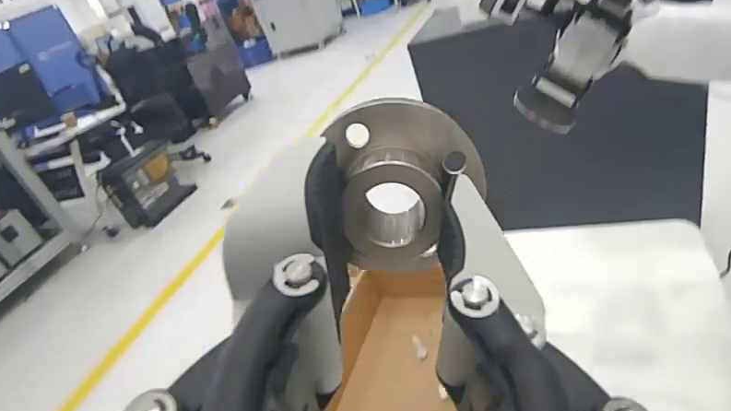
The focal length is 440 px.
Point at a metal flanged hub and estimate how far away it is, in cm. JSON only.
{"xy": [398, 142], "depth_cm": 13.2}
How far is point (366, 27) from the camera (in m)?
5.900
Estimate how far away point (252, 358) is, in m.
0.072
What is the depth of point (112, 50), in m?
3.626
